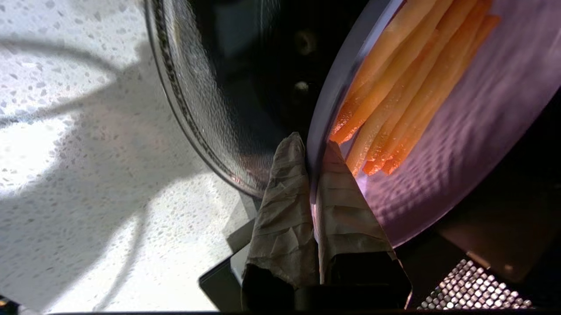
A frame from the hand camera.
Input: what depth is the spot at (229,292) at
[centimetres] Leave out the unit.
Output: 31.6
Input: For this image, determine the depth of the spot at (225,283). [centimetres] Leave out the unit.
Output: 31.7
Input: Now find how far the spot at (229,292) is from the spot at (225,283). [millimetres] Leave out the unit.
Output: 10
